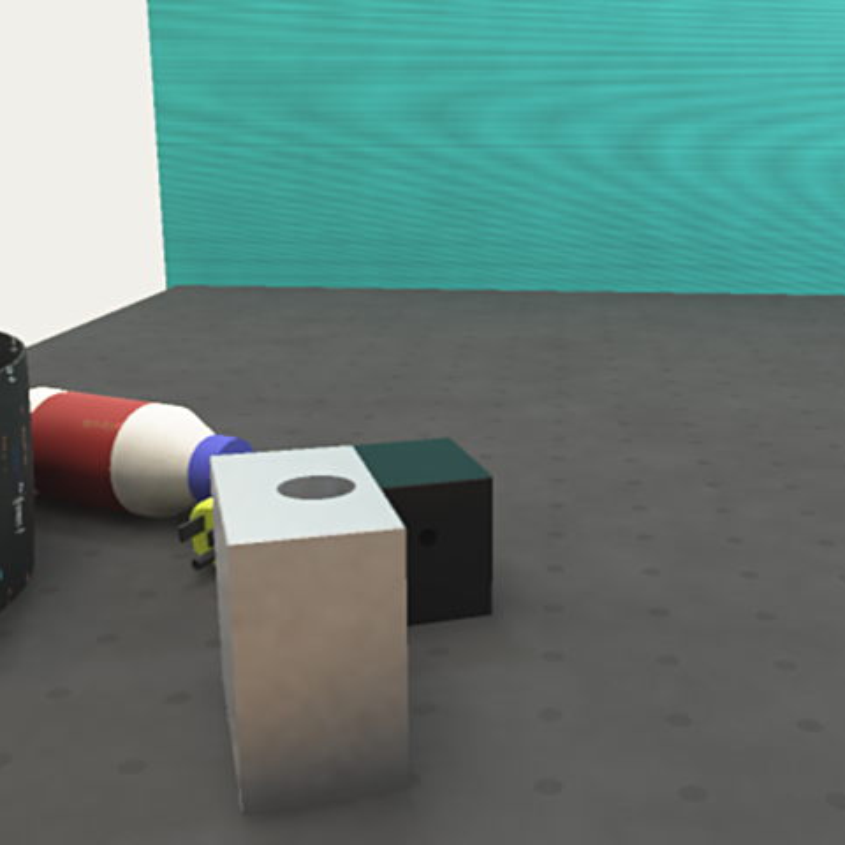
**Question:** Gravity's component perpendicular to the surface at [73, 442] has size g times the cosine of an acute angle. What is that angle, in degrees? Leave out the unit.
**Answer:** 65

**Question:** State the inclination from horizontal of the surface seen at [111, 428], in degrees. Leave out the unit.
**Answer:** 44

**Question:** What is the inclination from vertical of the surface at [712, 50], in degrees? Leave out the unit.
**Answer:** 0

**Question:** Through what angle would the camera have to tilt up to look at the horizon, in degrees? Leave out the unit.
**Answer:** 15

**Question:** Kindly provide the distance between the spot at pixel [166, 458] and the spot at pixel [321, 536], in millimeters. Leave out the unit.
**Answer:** 220

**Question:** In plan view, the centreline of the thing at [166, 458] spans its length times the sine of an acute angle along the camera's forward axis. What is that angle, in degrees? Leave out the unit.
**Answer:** 29

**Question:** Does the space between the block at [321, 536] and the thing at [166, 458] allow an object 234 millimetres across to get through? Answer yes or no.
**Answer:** no

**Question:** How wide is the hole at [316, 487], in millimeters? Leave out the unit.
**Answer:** 21

